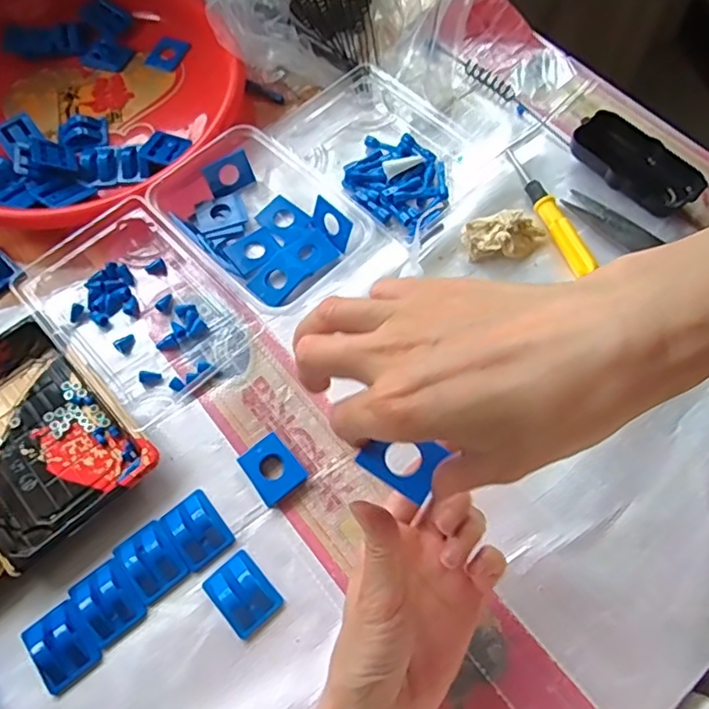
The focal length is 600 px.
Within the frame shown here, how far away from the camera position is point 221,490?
0.410 meters

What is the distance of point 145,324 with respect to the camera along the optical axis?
0.468m

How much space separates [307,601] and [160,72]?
0.507 meters

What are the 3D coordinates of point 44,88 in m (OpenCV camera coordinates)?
(-0.302, -0.259, 0.582)

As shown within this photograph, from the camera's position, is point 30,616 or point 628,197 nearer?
point 30,616

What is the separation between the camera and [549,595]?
0.375 metres

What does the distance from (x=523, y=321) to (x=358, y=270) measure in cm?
28.2

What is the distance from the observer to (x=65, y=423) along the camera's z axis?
43.2cm

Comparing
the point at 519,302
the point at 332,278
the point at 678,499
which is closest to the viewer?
the point at 519,302

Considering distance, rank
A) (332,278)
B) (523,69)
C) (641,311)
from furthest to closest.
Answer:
1. (523,69)
2. (332,278)
3. (641,311)

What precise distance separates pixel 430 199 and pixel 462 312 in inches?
11.57

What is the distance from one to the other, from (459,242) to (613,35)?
4.087 feet

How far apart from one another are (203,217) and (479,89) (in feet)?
0.956

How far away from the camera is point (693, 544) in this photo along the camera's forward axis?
387mm

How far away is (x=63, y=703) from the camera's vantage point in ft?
1.167

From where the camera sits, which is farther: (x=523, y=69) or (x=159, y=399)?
(x=523, y=69)

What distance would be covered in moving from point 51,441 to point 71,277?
0.473ft

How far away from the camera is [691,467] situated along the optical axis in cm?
40.9

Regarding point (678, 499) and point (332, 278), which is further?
point (332, 278)

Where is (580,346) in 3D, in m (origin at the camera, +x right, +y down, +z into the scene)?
(0.076, -0.003, 0.199)

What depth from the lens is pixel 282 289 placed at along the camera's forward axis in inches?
18.59

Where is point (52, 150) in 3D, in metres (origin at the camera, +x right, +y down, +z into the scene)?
(-0.265, -0.178, 0.521)

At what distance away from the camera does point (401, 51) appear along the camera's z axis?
0.565 meters
